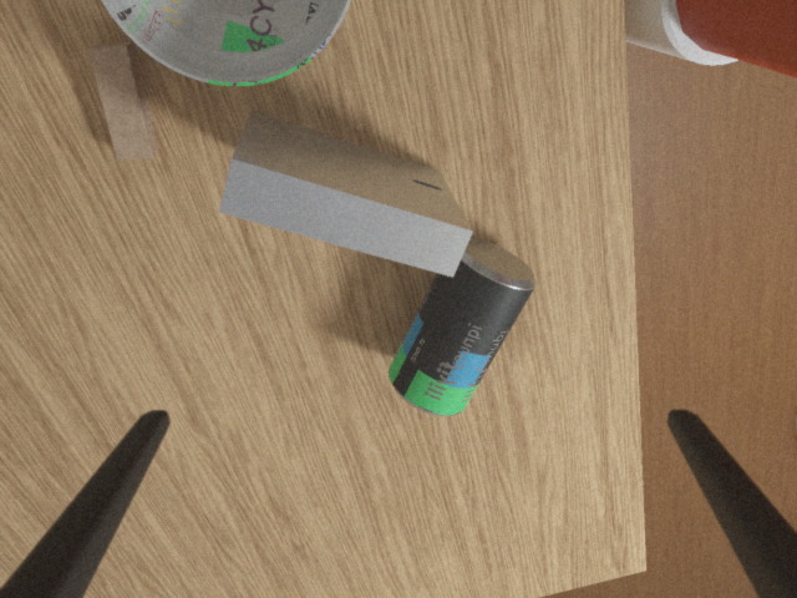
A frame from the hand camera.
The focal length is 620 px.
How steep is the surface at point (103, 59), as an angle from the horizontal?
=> roughly 0°
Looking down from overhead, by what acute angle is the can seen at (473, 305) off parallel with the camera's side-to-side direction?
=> roughly 67°
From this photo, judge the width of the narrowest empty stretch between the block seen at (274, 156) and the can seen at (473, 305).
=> roughly 2.2 centimetres
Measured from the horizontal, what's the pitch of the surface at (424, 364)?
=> roughly 42°
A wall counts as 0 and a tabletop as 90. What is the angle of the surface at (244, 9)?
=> roughly 89°
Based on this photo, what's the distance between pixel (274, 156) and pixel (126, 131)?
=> roughly 11.4 centimetres
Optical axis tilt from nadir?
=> roughly 30°
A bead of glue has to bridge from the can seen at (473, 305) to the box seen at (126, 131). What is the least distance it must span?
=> roughly 20.1 centimetres
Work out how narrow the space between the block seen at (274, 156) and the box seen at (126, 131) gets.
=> roughly 5.3 centimetres
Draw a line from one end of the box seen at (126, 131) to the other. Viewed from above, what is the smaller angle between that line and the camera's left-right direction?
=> roughly 88°
